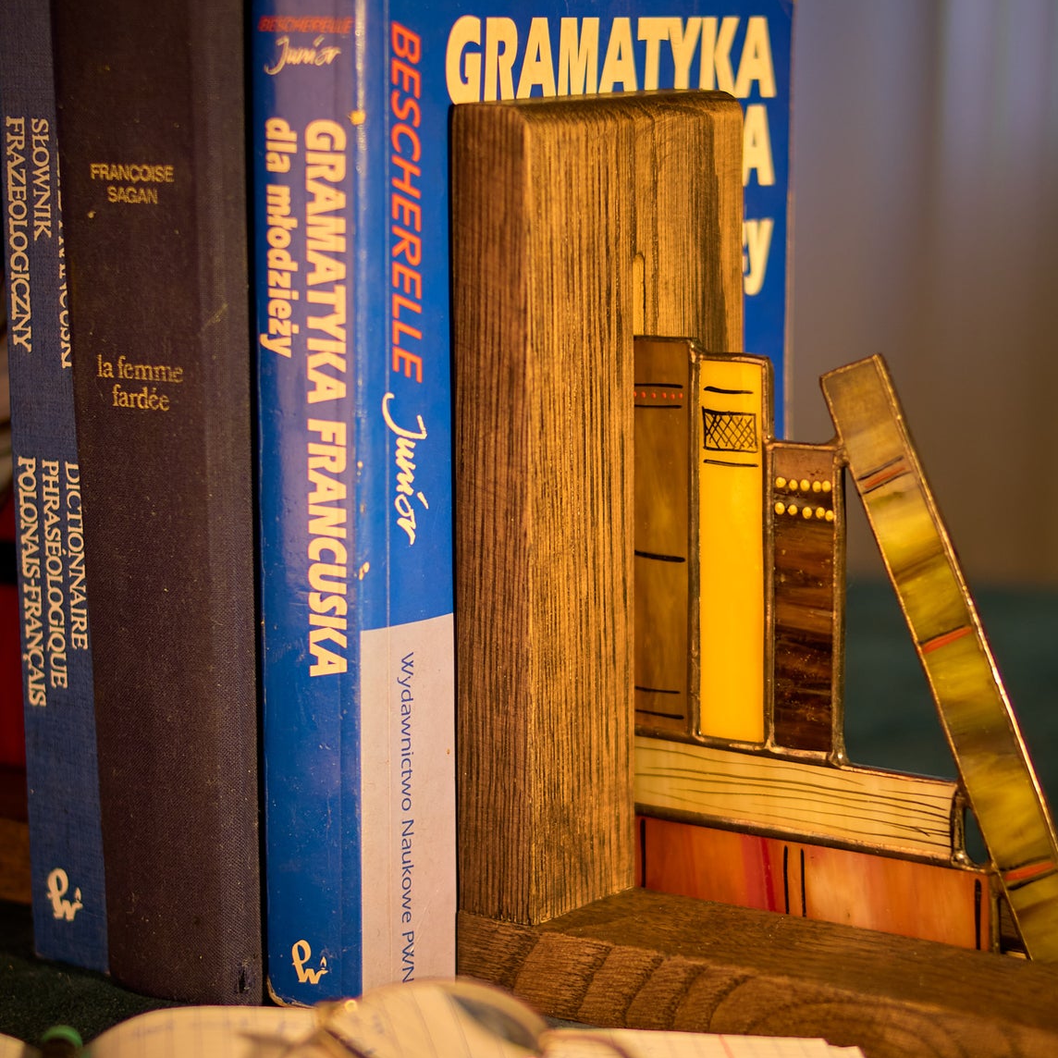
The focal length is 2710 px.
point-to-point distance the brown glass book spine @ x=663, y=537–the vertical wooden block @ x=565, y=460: 3.0 cm.
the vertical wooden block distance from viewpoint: 52.4 cm.
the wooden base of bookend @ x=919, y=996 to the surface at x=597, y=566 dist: 10.8 cm.
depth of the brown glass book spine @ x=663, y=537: 54.3 cm.
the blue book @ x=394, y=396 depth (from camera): 51.0 cm.
